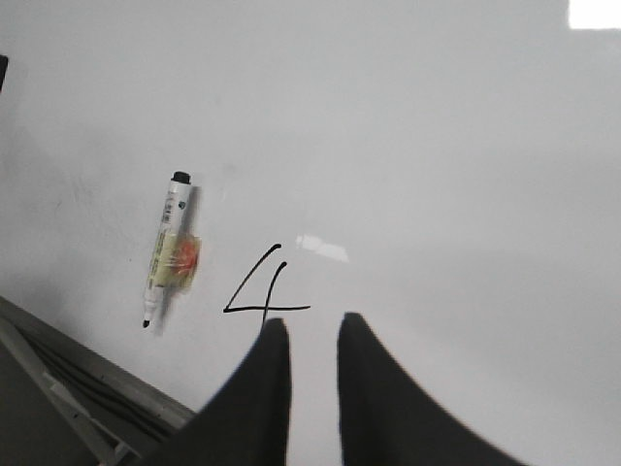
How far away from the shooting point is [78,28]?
20.83 inches

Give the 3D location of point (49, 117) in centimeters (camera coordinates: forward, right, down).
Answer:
(55.0, -30.5, -12.0)

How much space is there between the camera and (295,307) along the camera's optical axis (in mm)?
339

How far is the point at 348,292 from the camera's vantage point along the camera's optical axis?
315 millimetres

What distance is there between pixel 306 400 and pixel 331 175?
0.512 feet

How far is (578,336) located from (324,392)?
0.524ft

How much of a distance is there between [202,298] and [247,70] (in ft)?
0.619

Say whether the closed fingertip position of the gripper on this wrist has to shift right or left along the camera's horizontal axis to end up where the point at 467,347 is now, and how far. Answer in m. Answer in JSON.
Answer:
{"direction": "right", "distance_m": 0.086}

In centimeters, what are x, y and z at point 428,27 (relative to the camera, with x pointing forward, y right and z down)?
(29.7, 7.1, -12.1)

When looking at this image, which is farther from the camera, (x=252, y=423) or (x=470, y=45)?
(x=470, y=45)

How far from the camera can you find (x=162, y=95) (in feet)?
1.441

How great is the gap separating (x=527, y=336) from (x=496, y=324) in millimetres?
16

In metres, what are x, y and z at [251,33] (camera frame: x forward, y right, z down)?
(0.383, -0.050, -0.152)

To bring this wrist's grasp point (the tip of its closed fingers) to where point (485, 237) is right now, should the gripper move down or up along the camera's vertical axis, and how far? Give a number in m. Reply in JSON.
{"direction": "up", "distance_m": 0.024}

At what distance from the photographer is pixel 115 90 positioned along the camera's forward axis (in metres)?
0.481

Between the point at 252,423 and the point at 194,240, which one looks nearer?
the point at 252,423

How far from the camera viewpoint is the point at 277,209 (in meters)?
0.354

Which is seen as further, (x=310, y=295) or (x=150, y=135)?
(x=150, y=135)

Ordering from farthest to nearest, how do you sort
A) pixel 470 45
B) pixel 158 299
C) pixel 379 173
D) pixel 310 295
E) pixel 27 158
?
pixel 27 158, pixel 158 299, pixel 310 295, pixel 379 173, pixel 470 45

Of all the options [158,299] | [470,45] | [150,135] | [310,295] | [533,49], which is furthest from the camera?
[150,135]

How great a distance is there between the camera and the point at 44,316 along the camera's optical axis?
0.528m

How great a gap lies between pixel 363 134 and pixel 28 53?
49.4cm

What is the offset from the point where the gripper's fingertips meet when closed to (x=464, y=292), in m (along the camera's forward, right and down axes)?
(0.155, 0.085, 0.008)

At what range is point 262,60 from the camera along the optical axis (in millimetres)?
374

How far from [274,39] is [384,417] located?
13.61 inches

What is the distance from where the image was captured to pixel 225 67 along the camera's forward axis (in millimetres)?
396

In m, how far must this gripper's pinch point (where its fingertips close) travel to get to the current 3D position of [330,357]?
0.211
